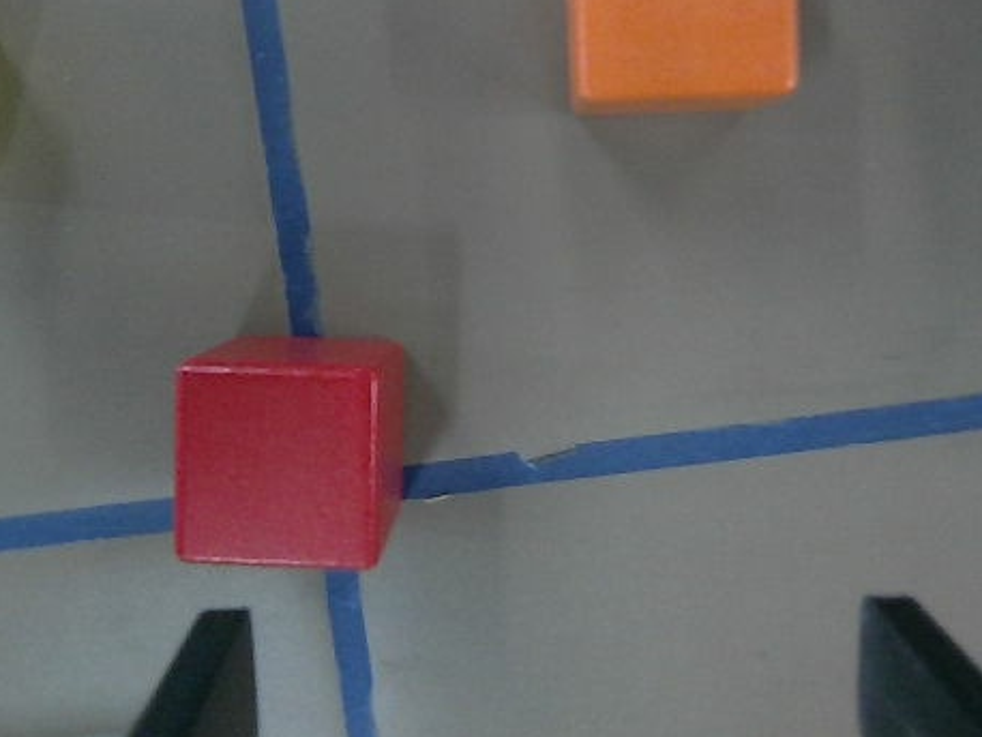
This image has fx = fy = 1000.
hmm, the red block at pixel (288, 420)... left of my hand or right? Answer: left
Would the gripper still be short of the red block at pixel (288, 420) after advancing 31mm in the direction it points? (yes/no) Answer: yes
